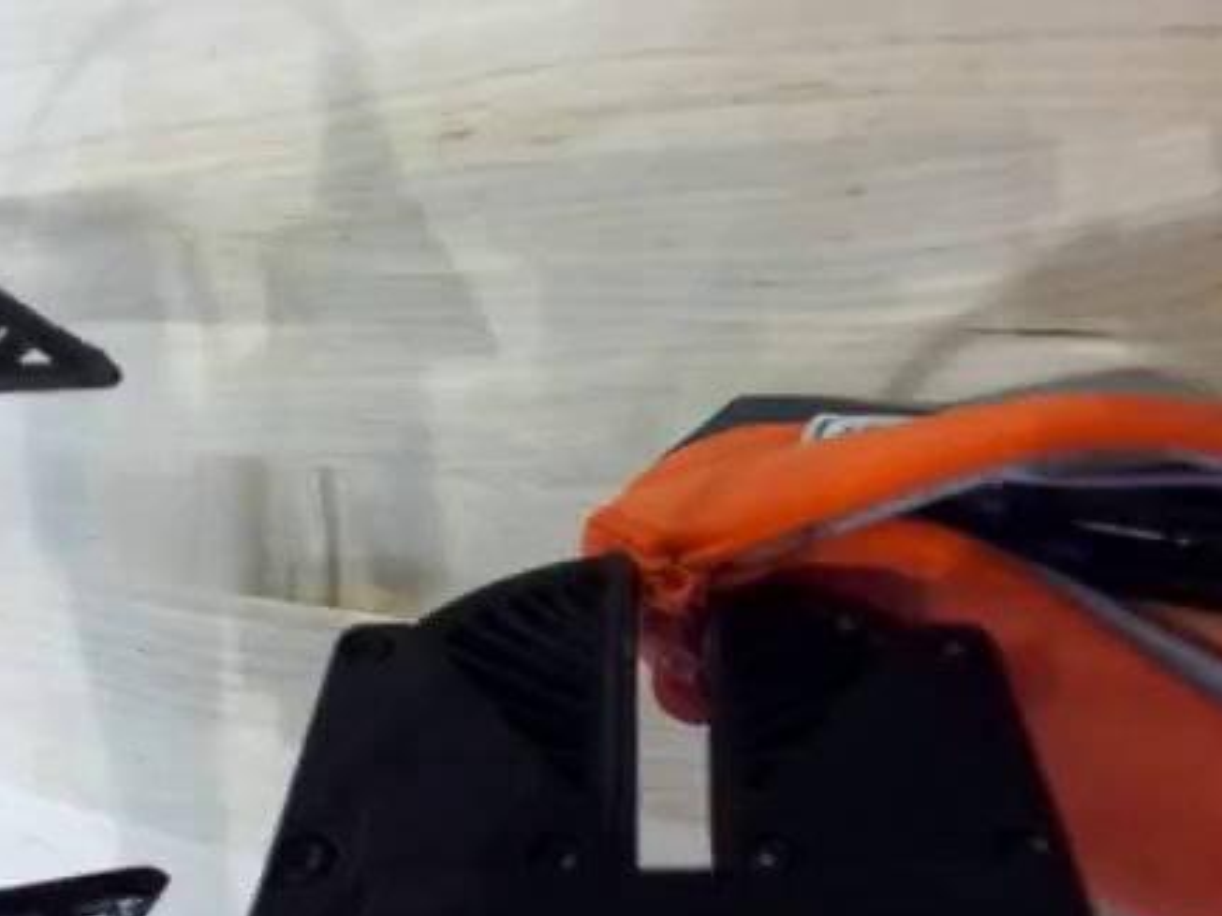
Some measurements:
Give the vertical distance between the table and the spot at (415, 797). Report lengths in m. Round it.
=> 0.18 m
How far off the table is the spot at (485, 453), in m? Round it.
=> 0.00 m
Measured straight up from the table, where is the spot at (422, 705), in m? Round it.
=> 0.17 m
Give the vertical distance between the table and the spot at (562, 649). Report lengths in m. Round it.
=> 0.16 m
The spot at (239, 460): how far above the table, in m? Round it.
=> 0.00 m
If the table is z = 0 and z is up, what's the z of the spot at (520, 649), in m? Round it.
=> 0.16 m
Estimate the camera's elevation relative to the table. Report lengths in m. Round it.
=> 0.26 m
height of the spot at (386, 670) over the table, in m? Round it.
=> 0.17 m
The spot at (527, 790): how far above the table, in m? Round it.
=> 0.18 m
